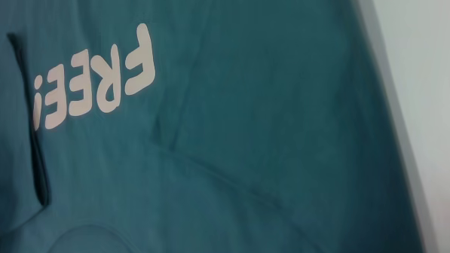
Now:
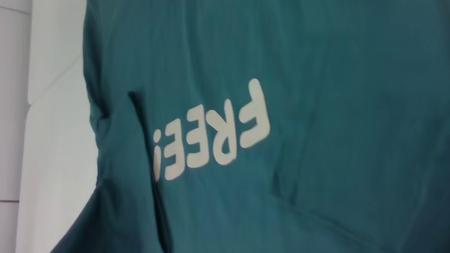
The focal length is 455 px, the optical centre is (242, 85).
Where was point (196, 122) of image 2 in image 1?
[80, 68]
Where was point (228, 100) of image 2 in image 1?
[114, 45]
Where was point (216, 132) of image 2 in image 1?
[101, 78]
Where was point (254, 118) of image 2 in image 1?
[140, 64]
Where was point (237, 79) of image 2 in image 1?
[125, 23]
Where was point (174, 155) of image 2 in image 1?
[56, 103]
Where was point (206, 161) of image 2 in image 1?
[89, 109]
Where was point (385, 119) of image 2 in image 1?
[263, 66]
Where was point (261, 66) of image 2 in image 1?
[150, 10]
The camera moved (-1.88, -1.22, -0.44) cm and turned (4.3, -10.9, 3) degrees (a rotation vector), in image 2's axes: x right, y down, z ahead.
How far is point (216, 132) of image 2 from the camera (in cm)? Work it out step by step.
In image 1: (101, 78)
Lens distortion: small
With the camera's turn undone = (101, 78) rotated by (-4.3, 10.9, -3) degrees = (192, 117)
Disparity in x = 192 - 216 = -24 px
Pixels from centre = 192 - 242 = -50 px
Depth = (focal length · move right - pixels from centre · move ahead) / disparity = (455 · (-1.88) - (-50) · (-0.44)) / (-24) = (-855.4 - 22) / (-24) = -877.4 / (-24) = 36.6 cm
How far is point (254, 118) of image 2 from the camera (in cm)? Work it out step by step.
In image 1: (140, 64)
Lens distortion: small
With the camera's turn undone = (140, 64) rotated by (-4.3, 10.9, -3) degrees = (228, 101)
Disparity in x = 228 - 254 = -26 px
Pixels from centre = 228 - 242 = -14 px
Depth = (focal length · move right - pixels from centre · move ahead) / disparity = (455 · (-1.88) - (-14) · (-0.44)) / (-26) = (-855.4 - 6.16) / (-26) = -861.56 / (-26) = 33.1 cm
